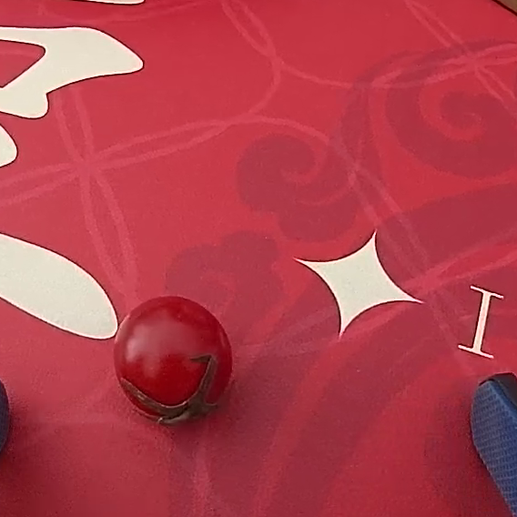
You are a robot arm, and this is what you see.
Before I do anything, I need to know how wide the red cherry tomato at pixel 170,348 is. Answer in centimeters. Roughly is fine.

2 cm.

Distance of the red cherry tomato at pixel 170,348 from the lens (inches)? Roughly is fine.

4 in.

